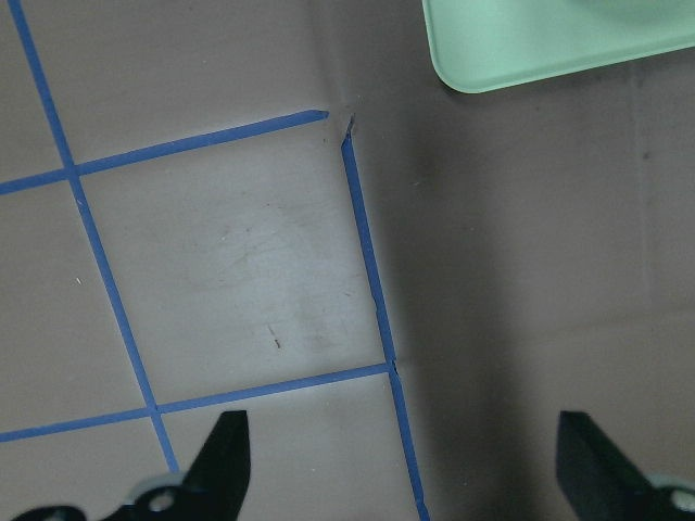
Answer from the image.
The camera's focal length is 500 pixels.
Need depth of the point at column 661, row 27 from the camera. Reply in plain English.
The depth of the point at column 661, row 27 is 40.1 centimetres.
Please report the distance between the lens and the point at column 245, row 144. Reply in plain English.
The camera sees the point at column 245, row 144 at a depth of 43.4 centimetres.
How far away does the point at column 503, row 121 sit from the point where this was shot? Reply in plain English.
The picture puts the point at column 503, row 121 at a depth of 42.4 centimetres.
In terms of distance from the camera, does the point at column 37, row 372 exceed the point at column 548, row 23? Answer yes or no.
Yes
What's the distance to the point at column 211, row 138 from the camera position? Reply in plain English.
Judging by eye, the point at column 211, row 138 is 43.3 centimetres from the camera.
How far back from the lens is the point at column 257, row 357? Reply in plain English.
The point at column 257, row 357 has a depth from the camera of 48.2 centimetres.
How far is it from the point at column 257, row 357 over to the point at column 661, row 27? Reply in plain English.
The estimated distance from the point at column 661, row 27 to the point at column 257, row 357 is 44.6 centimetres.
